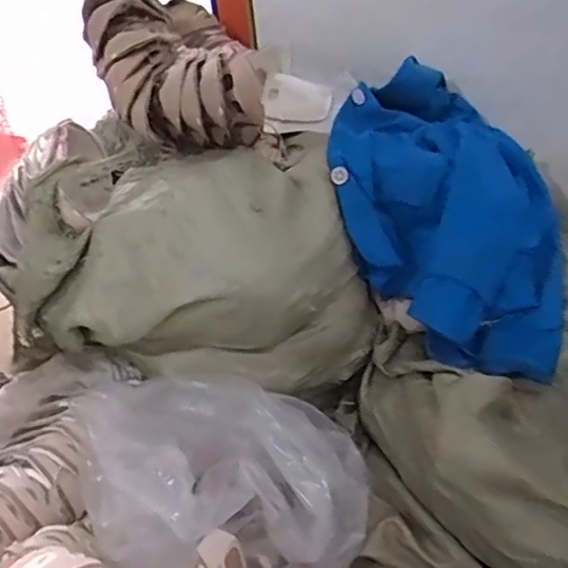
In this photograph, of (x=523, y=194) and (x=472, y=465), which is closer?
(x=472, y=465)

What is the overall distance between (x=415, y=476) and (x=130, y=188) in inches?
25.54

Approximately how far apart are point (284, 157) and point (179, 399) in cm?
43.3

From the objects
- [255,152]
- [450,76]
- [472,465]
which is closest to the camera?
[472,465]

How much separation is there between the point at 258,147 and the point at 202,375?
405 mm

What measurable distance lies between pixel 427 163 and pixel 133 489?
70.9cm

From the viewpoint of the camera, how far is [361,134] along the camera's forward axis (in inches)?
42.02

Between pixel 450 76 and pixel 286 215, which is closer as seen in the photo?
pixel 286 215

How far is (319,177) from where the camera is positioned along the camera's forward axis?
3.335ft

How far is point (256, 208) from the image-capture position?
91.4cm

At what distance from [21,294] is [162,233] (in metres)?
0.370

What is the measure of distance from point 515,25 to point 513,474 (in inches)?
25.18

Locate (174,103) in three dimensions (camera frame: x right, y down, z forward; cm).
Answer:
(-16.9, -27.8, 95.0)

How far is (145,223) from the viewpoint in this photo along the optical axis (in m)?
0.906

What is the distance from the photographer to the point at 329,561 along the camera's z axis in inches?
36.16

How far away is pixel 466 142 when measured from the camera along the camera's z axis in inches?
44.35

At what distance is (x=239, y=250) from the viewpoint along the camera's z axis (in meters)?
0.850

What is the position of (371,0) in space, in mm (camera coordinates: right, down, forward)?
(168, -547, 1193)

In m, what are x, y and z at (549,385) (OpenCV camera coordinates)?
(0.443, 0.169, 1.045)

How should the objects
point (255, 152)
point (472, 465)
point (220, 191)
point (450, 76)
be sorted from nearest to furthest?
point (472, 465) → point (220, 191) → point (255, 152) → point (450, 76)

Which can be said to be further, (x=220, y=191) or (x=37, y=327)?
(x=37, y=327)

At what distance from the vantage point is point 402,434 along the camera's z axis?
1023 mm

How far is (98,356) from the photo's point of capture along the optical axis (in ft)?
4.042
